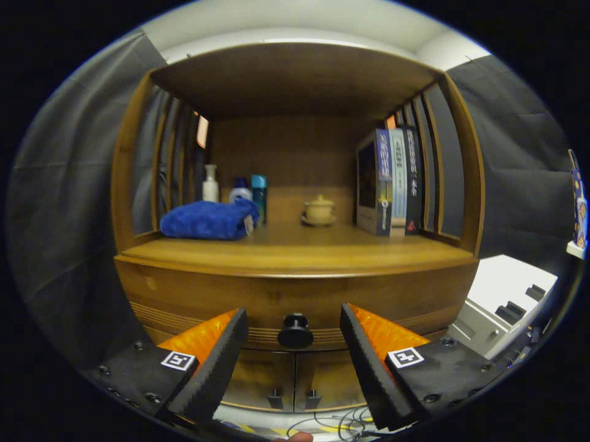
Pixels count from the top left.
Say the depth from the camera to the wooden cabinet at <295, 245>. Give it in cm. 30.7 cm.
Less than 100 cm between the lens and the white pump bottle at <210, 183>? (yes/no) Yes.
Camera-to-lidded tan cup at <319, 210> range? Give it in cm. 46.9 cm.
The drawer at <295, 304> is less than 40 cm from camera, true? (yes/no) Yes.
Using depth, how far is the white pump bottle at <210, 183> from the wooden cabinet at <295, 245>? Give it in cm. 36.7 cm.
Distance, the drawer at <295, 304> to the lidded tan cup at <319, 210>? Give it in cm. 30.4 cm.
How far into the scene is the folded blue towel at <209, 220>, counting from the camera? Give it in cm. 32.9 cm.
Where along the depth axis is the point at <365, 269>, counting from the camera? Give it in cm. 20.3 cm.
